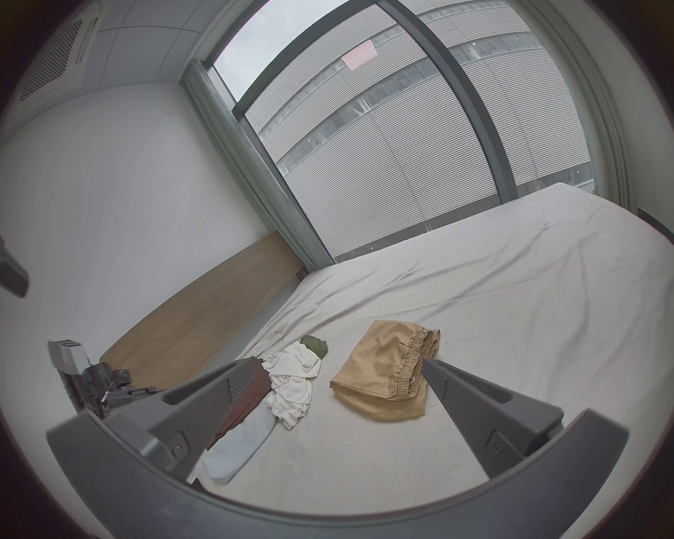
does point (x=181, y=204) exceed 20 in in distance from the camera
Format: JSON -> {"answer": true}
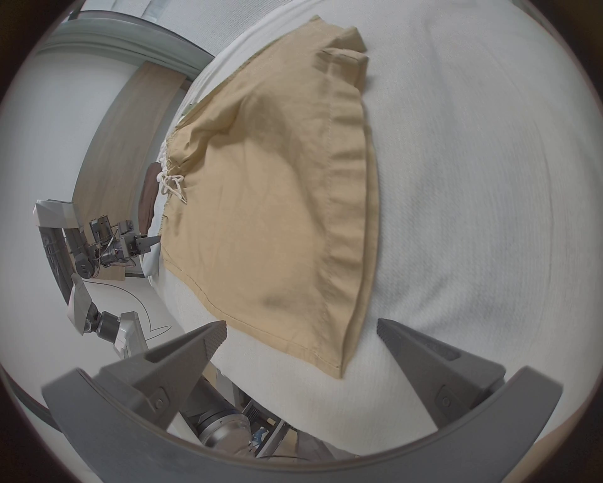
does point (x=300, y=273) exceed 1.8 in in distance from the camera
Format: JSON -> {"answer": true}
